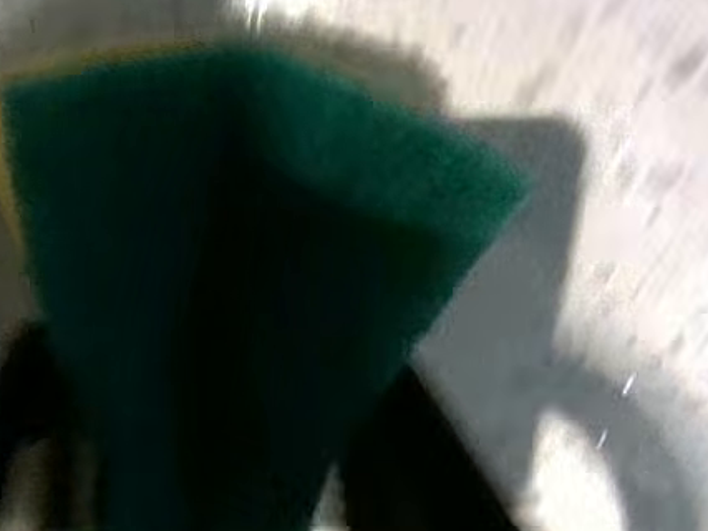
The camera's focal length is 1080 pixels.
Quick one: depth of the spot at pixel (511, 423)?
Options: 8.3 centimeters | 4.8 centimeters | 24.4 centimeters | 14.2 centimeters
14.2 centimeters
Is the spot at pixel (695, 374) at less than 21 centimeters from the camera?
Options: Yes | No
Yes
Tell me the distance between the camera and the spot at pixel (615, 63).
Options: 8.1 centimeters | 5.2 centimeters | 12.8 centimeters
12.8 centimeters
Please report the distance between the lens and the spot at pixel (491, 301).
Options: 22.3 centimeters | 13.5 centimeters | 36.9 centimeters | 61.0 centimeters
13.5 centimeters
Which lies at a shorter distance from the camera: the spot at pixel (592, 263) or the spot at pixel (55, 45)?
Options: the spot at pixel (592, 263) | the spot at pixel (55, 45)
the spot at pixel (55, 45)
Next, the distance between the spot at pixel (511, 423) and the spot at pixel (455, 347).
1.4 centimeters
